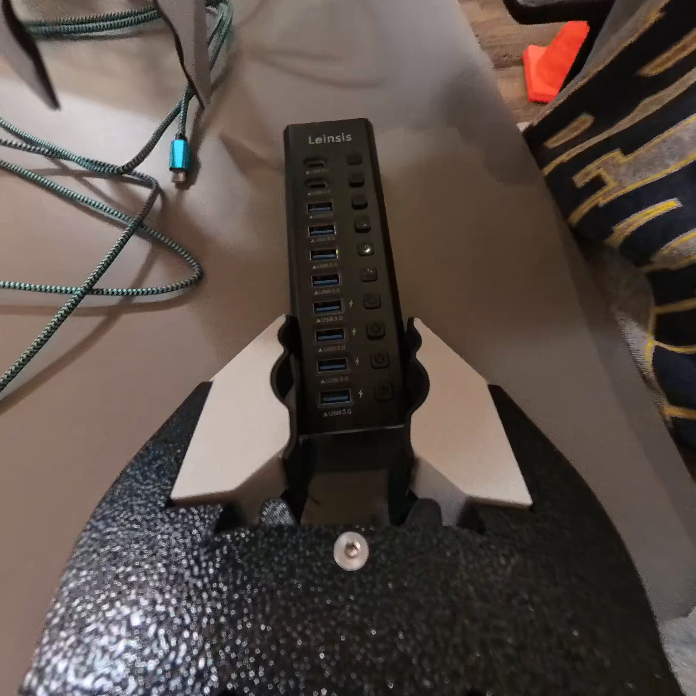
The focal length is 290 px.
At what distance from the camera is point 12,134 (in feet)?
0.567

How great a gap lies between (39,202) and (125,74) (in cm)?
10.7

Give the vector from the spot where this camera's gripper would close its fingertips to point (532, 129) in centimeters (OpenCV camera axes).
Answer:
(12.7, -13.5, 4.9)

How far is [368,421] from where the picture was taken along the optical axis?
11.8 cm

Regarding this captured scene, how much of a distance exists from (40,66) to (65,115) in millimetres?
55

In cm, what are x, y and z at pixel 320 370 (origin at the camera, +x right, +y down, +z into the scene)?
(-1.1, 1.0, 12.4)

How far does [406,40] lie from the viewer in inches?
8.76

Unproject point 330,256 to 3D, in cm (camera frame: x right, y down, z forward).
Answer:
(-0.8, -4.4, 14.0)

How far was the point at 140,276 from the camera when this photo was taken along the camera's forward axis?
0.155 meters

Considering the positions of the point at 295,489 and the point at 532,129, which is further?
the point at 532,129

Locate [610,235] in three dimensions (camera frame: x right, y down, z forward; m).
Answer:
(0.141, -0.060, 0.157)

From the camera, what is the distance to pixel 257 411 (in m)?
0.081

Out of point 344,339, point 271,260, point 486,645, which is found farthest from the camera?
point 271,260

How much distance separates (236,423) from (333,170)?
0.136 metres

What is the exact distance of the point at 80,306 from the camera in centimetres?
14.8

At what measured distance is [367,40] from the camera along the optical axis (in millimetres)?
219

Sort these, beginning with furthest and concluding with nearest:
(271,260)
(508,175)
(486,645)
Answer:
1. (508,175)
2. (271,260)
3. (486,645)

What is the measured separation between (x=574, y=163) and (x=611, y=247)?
2.20 inches

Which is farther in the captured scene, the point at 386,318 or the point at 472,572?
the point at 386,318

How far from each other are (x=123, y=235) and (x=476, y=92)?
253mm

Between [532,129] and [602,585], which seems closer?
[602,585]

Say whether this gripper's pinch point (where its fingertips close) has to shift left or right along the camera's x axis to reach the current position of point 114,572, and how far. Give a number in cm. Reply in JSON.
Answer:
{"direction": "left", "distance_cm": 4.0}

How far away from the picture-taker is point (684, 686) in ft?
0.399

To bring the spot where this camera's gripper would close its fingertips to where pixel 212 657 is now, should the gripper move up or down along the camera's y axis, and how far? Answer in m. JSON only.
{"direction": "down", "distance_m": 0.057}

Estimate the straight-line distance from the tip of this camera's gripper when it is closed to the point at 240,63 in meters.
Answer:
0.204

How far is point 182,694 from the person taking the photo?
0.119 feet

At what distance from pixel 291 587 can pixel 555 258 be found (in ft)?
0.692
